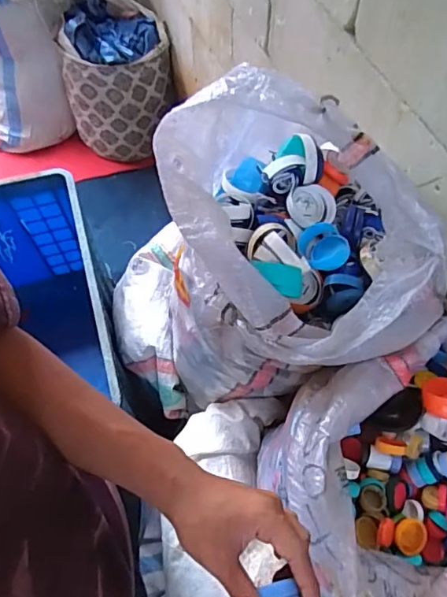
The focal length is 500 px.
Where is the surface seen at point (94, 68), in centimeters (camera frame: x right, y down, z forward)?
(-42.2, -78.2, 175.5)

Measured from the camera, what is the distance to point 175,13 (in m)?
1.66

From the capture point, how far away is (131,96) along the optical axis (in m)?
1.82

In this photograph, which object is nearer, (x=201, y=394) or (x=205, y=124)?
(x=205, y=124)

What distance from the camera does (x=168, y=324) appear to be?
3.462 ft

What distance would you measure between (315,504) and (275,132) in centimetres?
50.7

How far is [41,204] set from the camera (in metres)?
1.23

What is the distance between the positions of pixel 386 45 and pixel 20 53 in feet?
5.26

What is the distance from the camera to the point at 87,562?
428mm

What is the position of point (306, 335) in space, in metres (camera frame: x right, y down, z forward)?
(0.101, 0.042, 0.588)

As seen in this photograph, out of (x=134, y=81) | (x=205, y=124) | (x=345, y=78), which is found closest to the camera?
(x=205, y=124)

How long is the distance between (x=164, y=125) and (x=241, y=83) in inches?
3.83

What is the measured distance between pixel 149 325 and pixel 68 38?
1213 millimetres

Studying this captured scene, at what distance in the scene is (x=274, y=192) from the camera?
28.63 inches

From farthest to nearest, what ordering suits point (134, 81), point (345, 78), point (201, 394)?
point (134, 81)
point (201, 394)
point (345, 78)

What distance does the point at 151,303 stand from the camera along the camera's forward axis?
3.644 ft

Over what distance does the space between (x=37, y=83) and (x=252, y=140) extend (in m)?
1.52

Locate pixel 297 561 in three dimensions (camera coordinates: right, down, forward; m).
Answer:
(0.061, 0.206, 0.395)

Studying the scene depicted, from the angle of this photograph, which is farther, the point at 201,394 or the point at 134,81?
the point at 134,81

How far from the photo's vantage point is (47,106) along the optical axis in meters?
2.00

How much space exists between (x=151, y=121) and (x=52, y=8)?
47.8cm

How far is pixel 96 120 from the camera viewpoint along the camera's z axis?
194.9 centimetres
